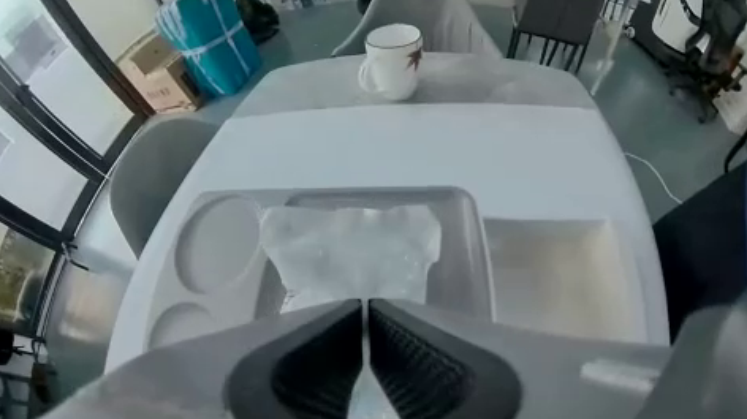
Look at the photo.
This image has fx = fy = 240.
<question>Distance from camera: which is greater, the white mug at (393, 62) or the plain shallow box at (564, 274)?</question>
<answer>white mug</answer>
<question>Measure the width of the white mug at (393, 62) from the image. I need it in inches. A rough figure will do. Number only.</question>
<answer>3</answer>
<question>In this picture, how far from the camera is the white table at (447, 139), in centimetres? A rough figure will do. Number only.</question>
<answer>28</answer>
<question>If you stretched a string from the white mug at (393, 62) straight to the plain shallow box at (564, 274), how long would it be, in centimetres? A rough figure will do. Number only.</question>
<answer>29</answer>
